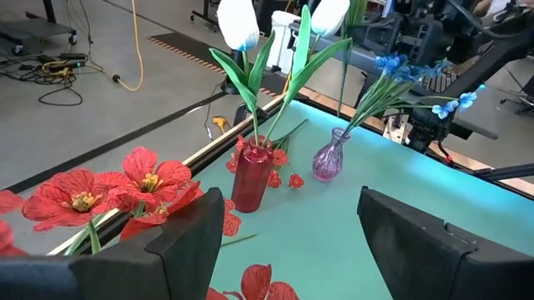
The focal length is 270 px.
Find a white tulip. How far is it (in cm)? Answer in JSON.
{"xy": [236, 15], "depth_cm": 22.0}
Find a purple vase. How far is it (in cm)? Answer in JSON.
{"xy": [327, 166], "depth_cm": 53.4}
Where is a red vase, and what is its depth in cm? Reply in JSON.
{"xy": [254, 161], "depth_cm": 39.3}
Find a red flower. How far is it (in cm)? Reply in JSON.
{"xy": [295, 179], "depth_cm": 51.0}
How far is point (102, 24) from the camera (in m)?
3.193
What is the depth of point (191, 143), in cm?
189.4
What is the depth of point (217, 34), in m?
3.771
